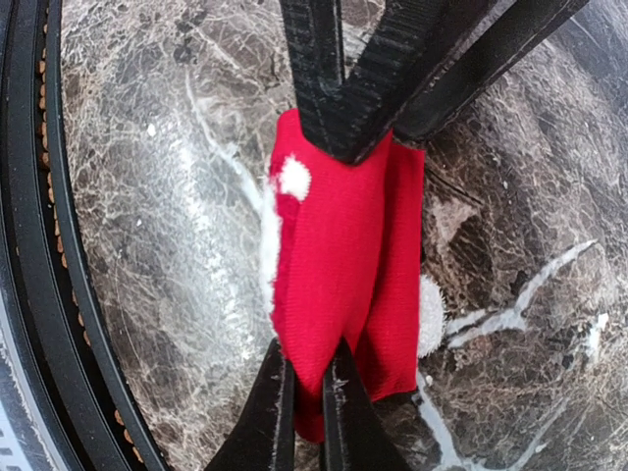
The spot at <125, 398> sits ten centimetres from the camera.
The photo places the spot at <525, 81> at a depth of ten centimetres.
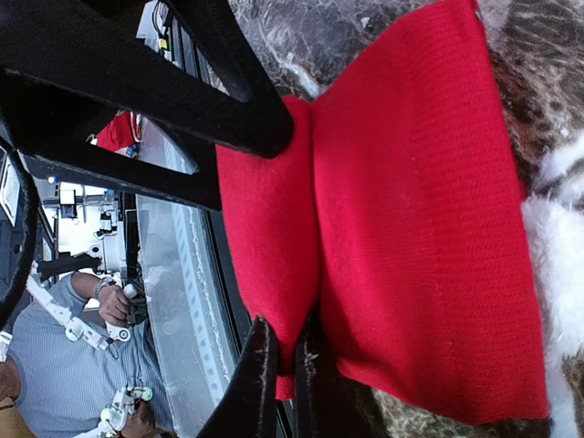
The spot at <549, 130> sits four centimetres from the camera.
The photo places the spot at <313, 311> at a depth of eight centimetres.
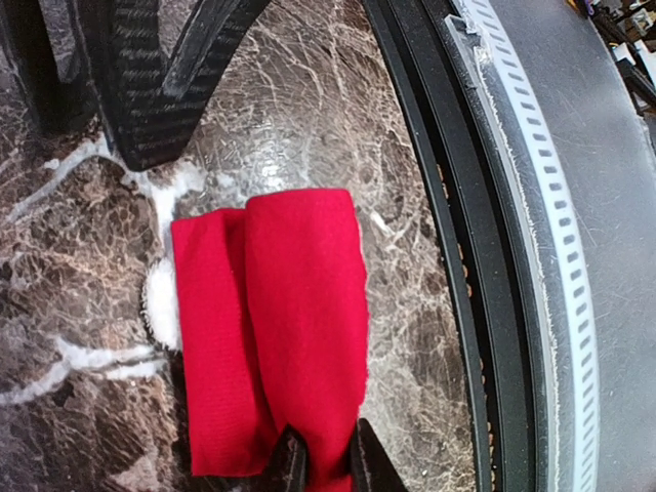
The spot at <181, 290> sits nine centimetres from the camera.
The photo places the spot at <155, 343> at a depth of nine centimetres.
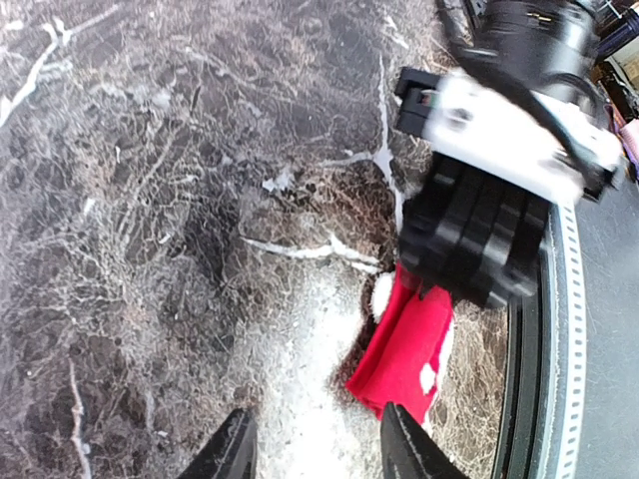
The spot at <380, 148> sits twenty centimetres from the camera.
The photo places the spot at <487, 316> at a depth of twenty centimetres.
